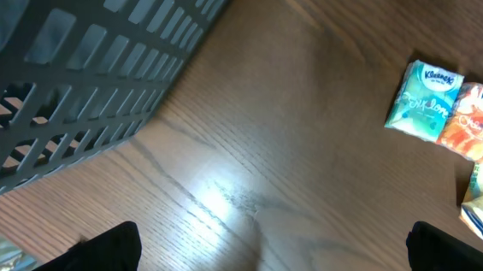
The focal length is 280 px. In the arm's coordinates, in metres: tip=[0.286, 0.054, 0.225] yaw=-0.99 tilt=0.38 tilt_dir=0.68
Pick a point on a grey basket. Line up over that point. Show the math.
Grey basket: at (97, 43)
Where the gripper would land: (277, 154)
Gap right in the image ≈ -0.098 m
Gap up in the image ≈ 0.081 m
Image right, in the arm's axes = (cos(yaw), sin(yaw)) = (cos(-0.99), sin(-0.99)) = (0.549, -0.836)
Image up, in the arm's axes = (-sin(yaw), cos(yaw)) = (0.836, 0.549)
Move = gap right * image right + gap up * image up = -0.098 * (0.549, -0.836) + 0.081 * (0.836, 0.549) = (0.014, 0.126) m
New position = tip + move = (0.286, 0.054) + (0.014, 0.126) = (0.300, 0.180) m
Distance to move = sqrt(0.014^2 + 0.126^2) = 0.127 m
Lined up before moving (within 0.02 m)? 0.127 >= 0.02, so no
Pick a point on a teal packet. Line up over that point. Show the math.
Teal packet: at (432, 85)
Where the gripper would land: (277, 154)
Gap right in the image ≈ 0.158 m
Gap up in the image ≈ 0.078 m
Image right, in the arm's axes = (cos(yaw), sin(yaw)) = (cos(-0.99), sin(-0.99)) = (0.549, -0.836)
Image up, in the arm's axes = (-sin(yaw), cos(yaw)) = (0.836, 0.549)
Move = gap right * image right + gap up * image up = 0.158 * (0.549, -0.836) + 0.078 * (0.836, 0.549) = (0.152, -0.089) m
New position = tip + move = (0.286, 0.054) + (0.152, -0.089) = (0.438, -0.035) m
Distance to move = sqrt(0.152^2 + (-0.089)^2) = 0.176 m
Lined up before moving (within 0.02 m)? 0.176 >= 0.02, so no
